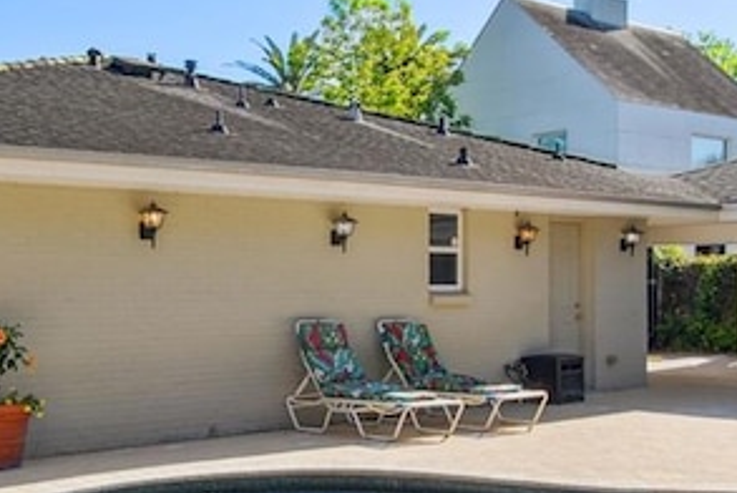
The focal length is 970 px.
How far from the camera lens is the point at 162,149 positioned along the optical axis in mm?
9768

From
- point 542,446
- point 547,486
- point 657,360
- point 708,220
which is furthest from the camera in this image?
point 657,360

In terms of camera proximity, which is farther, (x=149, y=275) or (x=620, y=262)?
(x=620, y=262)

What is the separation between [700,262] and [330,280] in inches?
605

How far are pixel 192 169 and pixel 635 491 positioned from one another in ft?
16.6

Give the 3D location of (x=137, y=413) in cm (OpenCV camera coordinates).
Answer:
(-253, 183, 1034)

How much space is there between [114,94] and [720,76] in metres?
24.9

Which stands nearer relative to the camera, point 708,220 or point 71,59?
point 71,59

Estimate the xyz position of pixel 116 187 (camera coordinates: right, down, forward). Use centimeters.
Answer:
(-253, -60, 963)

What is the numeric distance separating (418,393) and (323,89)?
2455cm

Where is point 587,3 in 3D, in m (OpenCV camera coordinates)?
(6.39, -7.16, 30.97)

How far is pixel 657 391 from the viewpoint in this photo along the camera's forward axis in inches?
639

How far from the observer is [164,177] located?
31.5ft

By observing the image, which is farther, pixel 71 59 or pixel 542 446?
pixel 71 59

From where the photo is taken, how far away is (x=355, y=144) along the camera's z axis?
42.6 feet

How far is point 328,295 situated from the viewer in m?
12.3

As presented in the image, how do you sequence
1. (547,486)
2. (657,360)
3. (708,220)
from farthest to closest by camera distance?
(657,360) → (708,220) → (547,486)

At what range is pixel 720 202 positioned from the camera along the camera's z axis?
52.2ft

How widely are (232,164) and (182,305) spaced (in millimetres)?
1842

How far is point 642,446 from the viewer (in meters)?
10.6

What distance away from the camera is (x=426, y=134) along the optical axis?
15685 millimetres

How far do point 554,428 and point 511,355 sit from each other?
288 cm

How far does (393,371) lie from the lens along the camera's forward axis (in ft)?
41.5
